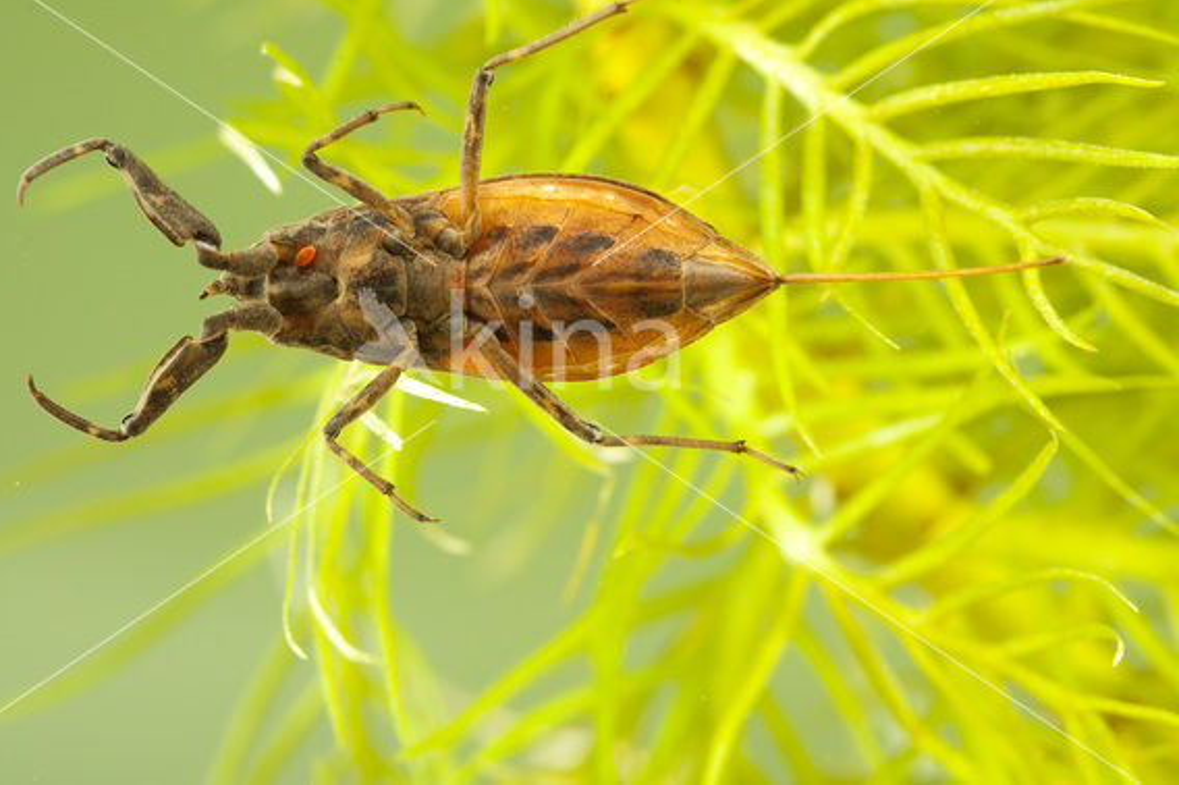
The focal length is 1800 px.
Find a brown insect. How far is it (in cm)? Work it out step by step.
Position in the image: (468, 283)
Edge pixels: (19, 192), (1057, 258)
Apparent size = √((1057 - 19)² + (258 - 192)²) = 1040 px
True size ≈ 3.6 cm
Distance from the camera = focal length · true size / apparent size = 1800 · 3.6 / 1040 = 6.2 cm
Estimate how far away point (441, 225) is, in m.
0.06
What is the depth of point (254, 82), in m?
0.08
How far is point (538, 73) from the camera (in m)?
0.07
